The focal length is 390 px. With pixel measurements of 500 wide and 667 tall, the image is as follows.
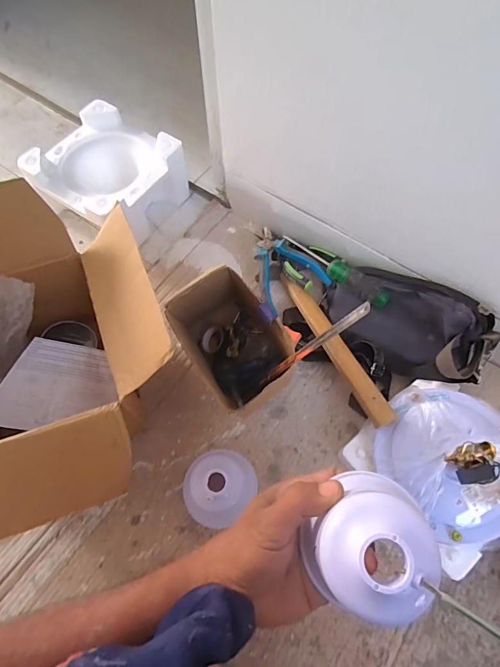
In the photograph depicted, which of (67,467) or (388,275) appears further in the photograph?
(388,275)

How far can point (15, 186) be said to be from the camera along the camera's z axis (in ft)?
1.415

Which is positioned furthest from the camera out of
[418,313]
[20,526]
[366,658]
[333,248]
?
[333,248]

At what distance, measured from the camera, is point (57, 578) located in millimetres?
504

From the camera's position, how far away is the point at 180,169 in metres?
0.696

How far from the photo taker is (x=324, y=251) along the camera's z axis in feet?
2.186

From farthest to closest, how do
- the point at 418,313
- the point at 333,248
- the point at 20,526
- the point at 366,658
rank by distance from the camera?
1. the point at 333,248
2. the point at 418,313
3. the point at 366,658
4. the point at 20,526

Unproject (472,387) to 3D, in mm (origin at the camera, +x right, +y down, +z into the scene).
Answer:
(340, 83, 599)

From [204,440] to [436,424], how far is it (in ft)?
1.040

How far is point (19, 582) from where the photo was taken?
0.500 m

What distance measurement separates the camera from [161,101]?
2.820ft

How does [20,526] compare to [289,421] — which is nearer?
[20,526]

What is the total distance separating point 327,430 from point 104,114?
2.157 ft

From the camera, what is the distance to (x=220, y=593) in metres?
0.243

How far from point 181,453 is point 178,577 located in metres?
0.297

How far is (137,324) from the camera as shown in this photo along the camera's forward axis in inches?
16.52

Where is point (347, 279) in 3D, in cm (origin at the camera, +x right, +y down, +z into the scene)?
(15.0, -8.4, 60.4)

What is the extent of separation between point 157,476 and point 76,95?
33.01 inches

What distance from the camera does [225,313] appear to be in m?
0.633

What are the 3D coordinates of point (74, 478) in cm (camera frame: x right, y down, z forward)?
(-18.8, 15.6, 42.0)

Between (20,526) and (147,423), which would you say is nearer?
(20,526)

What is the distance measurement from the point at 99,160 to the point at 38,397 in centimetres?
41.4

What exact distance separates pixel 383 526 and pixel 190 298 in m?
0.346
